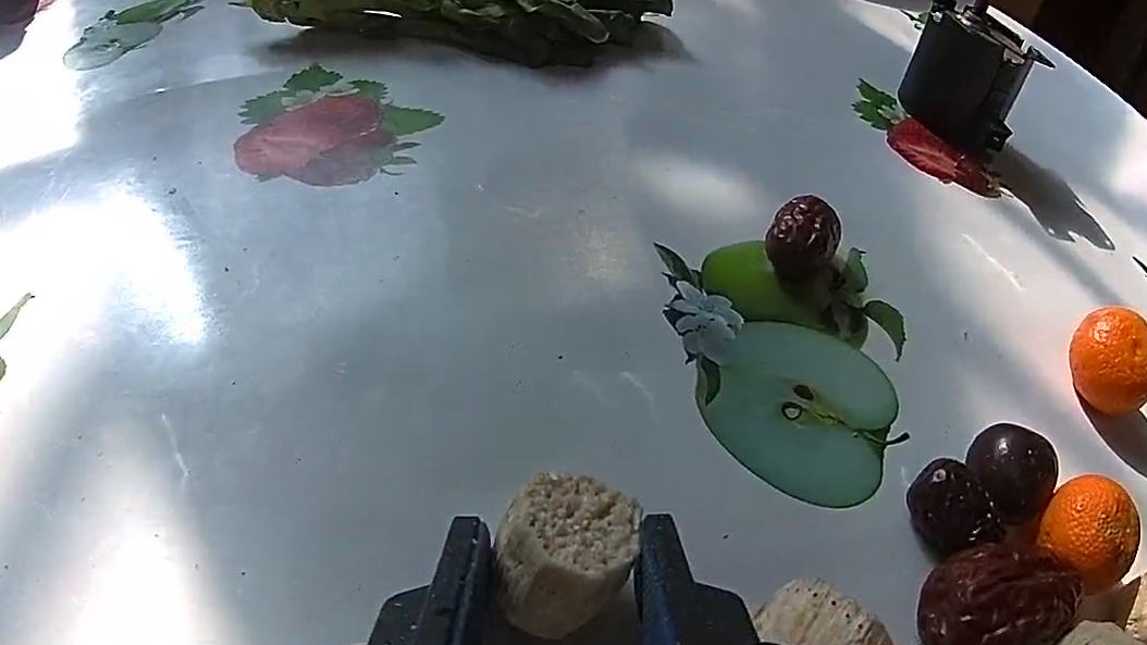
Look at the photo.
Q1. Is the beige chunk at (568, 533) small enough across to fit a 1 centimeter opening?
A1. no

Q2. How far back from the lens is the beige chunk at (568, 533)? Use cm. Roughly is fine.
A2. 11 centimeters

